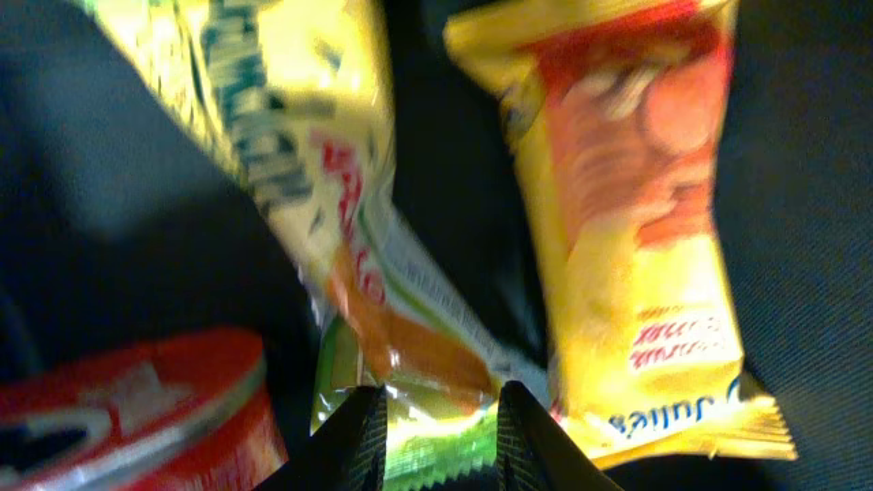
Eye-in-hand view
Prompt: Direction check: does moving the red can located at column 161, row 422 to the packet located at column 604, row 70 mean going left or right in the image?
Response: right

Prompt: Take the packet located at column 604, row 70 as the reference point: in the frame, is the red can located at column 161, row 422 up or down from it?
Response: down

